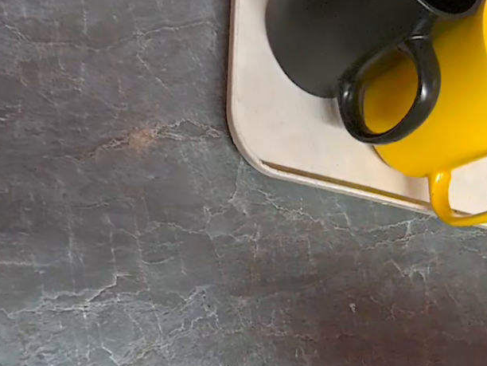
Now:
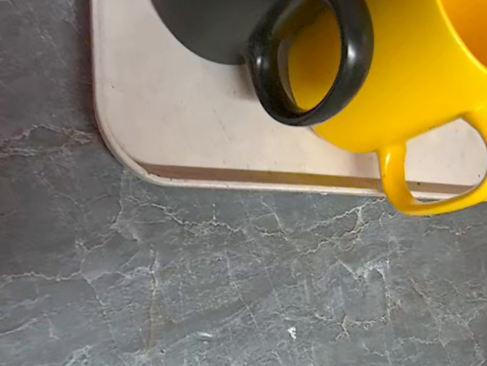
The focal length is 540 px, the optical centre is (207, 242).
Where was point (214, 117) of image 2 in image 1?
[307, 133]
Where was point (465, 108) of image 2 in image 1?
out of view
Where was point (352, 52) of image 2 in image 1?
[424, 90]
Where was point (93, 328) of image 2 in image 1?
[211, 272]
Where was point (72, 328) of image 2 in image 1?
[197, 270]
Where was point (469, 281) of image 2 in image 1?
out of view
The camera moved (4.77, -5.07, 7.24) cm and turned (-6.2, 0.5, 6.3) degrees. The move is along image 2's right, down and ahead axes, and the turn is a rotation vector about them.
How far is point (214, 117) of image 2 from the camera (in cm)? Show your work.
In image 1: (307, 133)
Lens distortion: small, but non-square pixels can throw off triangulation
Depth ≈ 26.3 cm
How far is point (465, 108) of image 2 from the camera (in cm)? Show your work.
In image 1: out of view, so can't triangulate
Depth ≈ 22.3 cm
